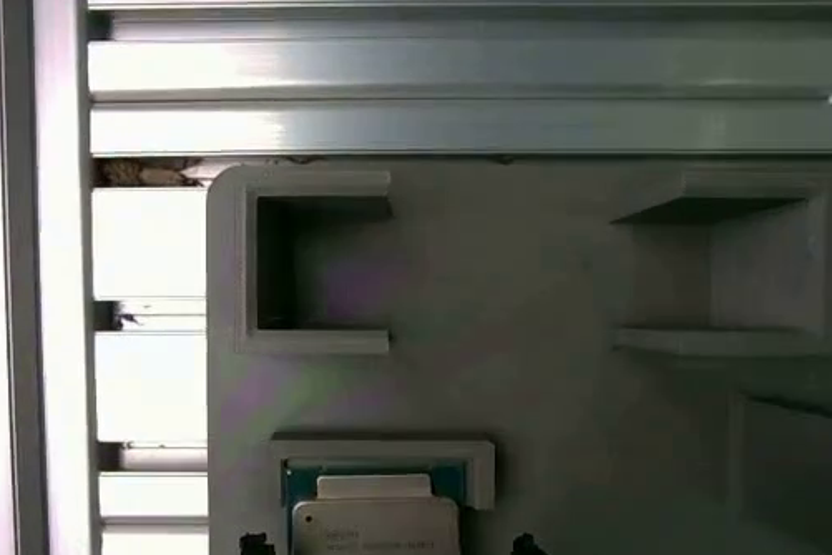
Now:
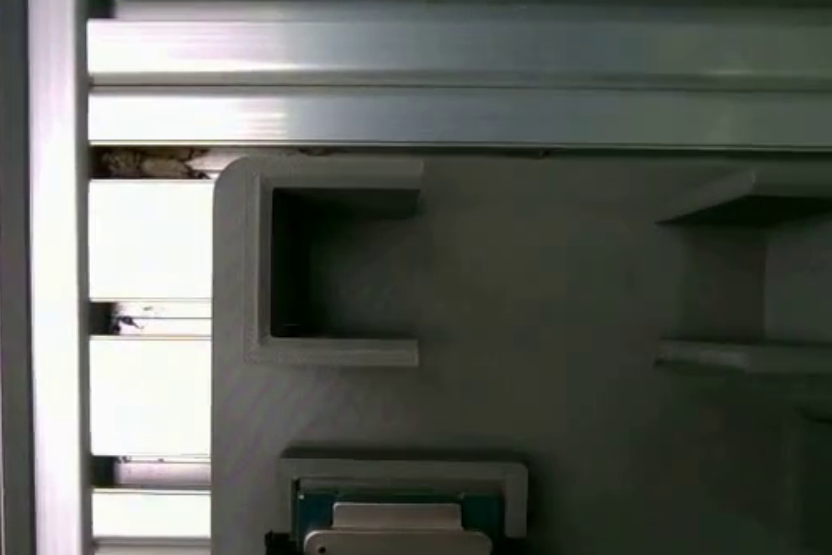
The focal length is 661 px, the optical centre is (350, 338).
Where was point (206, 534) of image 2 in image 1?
[204, 512]
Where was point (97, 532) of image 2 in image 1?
[104, 512]
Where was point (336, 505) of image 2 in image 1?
[319, 479]
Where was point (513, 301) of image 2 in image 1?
[482, 295]
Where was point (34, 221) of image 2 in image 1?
[42, 228]
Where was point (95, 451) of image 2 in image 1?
[101, 438]
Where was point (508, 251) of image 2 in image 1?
[476, 249]
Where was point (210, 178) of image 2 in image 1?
[203, 186]
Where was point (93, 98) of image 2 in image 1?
[95, 114]
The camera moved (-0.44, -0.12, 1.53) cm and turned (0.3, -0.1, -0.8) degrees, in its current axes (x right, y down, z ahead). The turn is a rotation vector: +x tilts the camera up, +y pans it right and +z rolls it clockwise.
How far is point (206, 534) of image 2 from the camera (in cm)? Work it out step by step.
Same point in image 1: (204, 512)
Lens distortion: small
With the camera's turn undone = (204, 512) rotated by (-0.3, 0.1, 0.8) degrees = (203, 514)
Shift in y = 514 - 534 = -20 px
Pixels from centre = 514 - 338 = 176 px
Depth = (focal length · move down - pixels from centre · move ahead) / shift = (661 · (-0.12) - 176 · 1.53) / (-20) = (-79.32 - 269.28) / (-20) = -348.6 / (-20) = 17.4 cm
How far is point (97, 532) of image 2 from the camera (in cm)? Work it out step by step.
Same point in image 1: (104, 512)
Lens distortion: small
With the camera's turn undone = (104, 512) rotated by (-0.3, 0.1, 0.8) degrees = (103, 512)
Shift in y = 512 - 532 = -20 px
Pixels from centre = 512 - 338 = 174 px
Depth = (focal length · move down - pixels from centre · move ahead) / shift = (661 · (-0.12) - 174 · 1.53) / (-20) = (-79.32 - 266.22) / (-20) = -345.54 / (-20) = 17.3 cm
